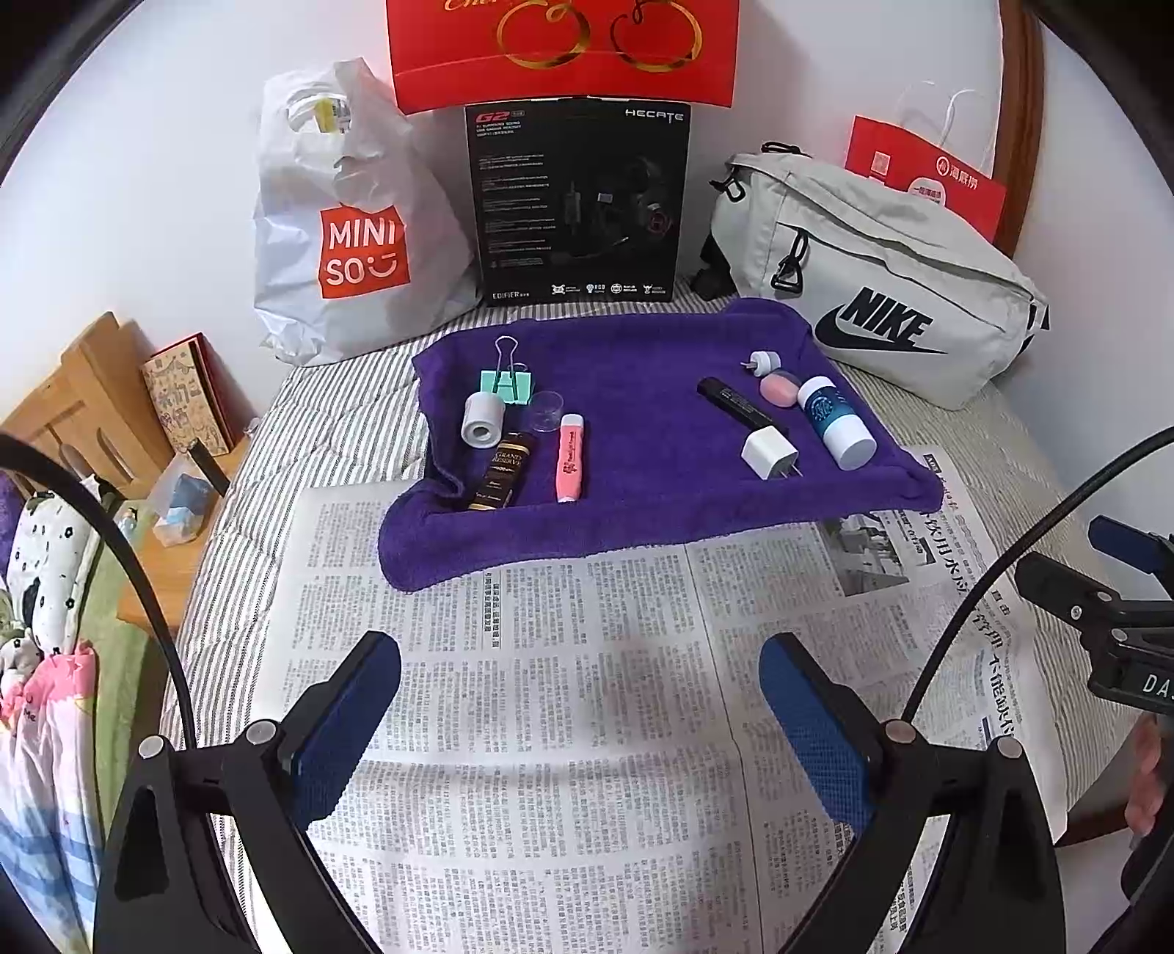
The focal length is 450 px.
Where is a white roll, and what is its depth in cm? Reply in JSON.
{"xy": [483, 409], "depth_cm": 30.8}
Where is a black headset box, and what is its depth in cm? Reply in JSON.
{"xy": [577, 180], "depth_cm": 35.0}
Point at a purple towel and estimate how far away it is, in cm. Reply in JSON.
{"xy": [666, 475], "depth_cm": 30.2}
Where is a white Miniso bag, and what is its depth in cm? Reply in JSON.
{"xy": [365, 256], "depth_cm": 31.2}
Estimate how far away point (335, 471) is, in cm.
32.0
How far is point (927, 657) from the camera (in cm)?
21.0
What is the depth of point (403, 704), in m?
0.211
